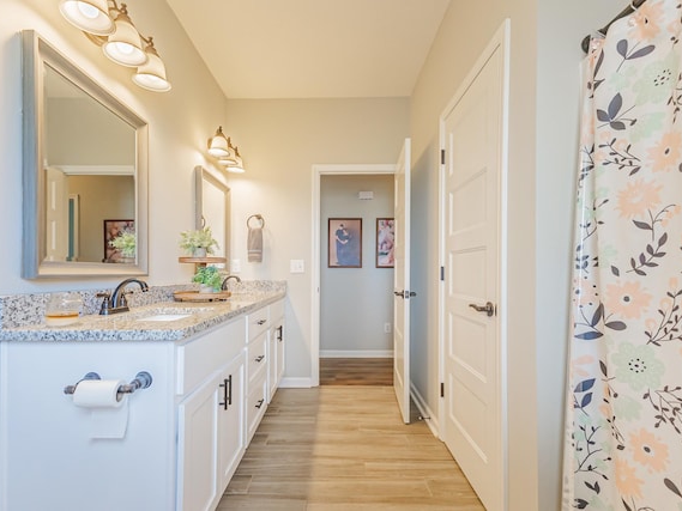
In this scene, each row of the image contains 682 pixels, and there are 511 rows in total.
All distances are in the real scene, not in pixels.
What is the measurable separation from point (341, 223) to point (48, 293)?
3.25 meters

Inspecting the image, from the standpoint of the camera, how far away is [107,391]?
935 millimetres

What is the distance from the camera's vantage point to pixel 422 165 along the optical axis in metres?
2.57

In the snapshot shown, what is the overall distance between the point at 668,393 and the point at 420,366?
1970 mm

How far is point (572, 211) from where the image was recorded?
107 cm

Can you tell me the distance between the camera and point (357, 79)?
111 inches

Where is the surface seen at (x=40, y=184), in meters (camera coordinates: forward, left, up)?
(1.12, 1.02, 0.24)

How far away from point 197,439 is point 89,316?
658 mm

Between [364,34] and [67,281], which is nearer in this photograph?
[67,281]

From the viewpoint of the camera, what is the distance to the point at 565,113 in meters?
1.07

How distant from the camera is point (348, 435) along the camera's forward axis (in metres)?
2.13

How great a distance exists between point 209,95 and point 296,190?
3.45ft

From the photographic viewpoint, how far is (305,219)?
122 inches

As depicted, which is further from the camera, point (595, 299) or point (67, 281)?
point (67, 281)

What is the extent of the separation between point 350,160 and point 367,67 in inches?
31.1

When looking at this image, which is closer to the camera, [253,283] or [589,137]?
[589,137]

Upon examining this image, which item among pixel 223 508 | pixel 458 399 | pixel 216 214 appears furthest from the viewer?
pixel 216 214

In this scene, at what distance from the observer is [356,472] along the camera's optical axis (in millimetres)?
1752

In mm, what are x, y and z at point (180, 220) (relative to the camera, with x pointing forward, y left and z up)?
(2192, 1071, 233)

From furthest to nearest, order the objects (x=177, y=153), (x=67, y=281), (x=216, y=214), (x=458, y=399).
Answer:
1. (x=216, y=214)
2. (x=177, y=153)
3. (x=458, y=399)
4. (x=67, y=281)

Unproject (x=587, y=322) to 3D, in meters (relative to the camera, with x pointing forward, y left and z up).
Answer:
(1.00, -0.78, -0.21)

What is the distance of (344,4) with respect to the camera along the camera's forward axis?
1982 mm

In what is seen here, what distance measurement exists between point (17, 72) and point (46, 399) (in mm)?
1052
